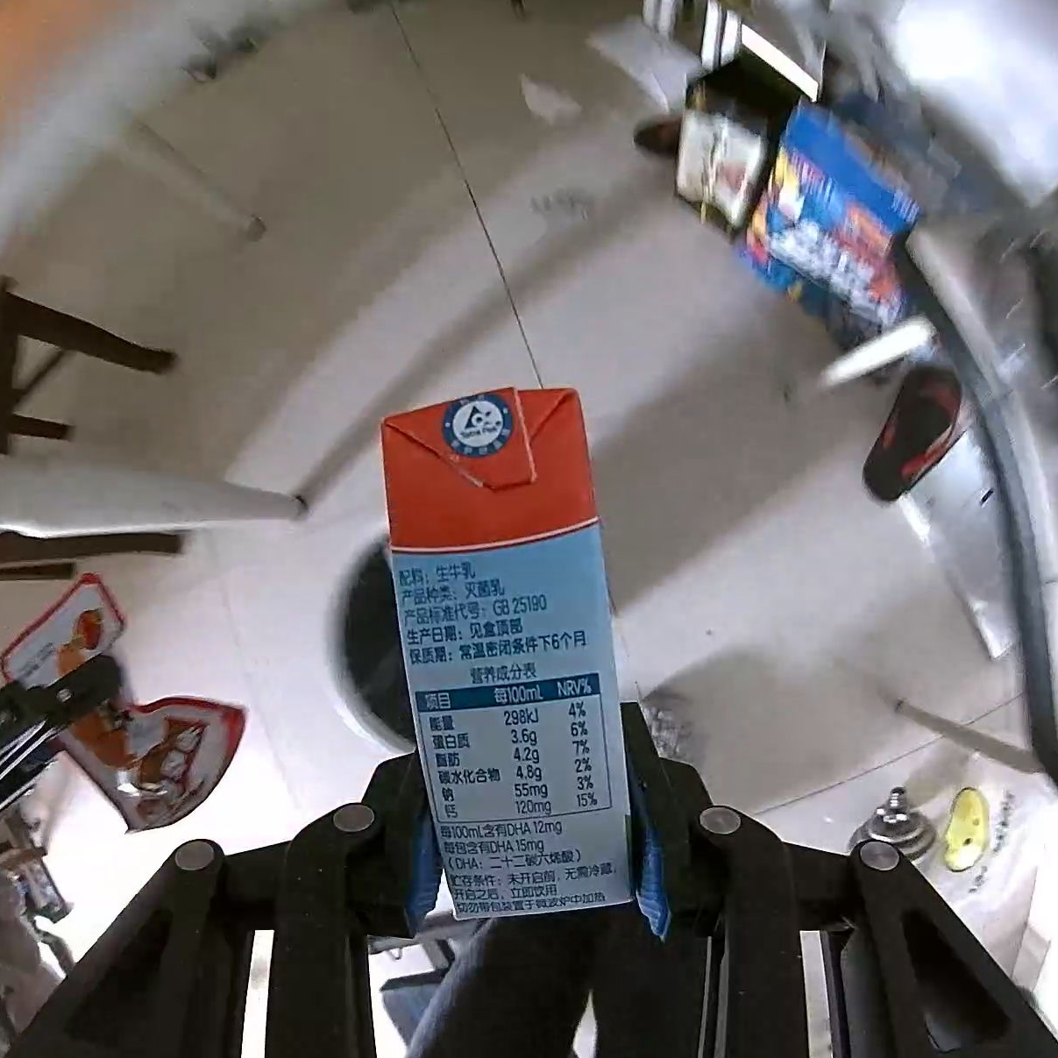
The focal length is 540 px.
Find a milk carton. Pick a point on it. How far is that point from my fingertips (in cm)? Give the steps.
Where the fingertips would meet: at (541, 723), depth ≈ 12.9 cm
Milk carton: at (509, 649), depth ≈ 8.7 cm
Forward = object depth - fingertip depth = 8.7 - 12.9 = -4.2 cm
Right of the fingertips ≈ -0.6 cm
Down from the fingertips ≈ -2.5 cm
Total distance = sqrt(forward^2 + right^2 + down^2) = sqrt((-4.2)^2 + (-0.6)^2 + (-2.5)^2) = 4.9 cm
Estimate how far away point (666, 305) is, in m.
0.66
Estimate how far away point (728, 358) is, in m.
0.66
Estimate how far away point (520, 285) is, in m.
0.69
